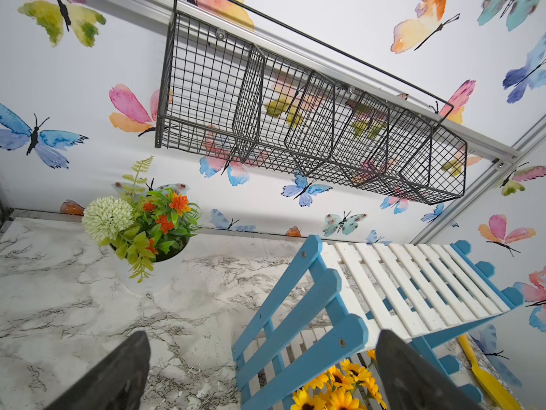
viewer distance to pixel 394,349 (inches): 3.1
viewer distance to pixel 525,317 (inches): 25.7
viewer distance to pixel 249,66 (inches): 13.9
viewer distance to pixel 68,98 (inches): 13.7
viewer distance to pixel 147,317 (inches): 15.0
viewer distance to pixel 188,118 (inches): 15.9
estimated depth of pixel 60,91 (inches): 13.4
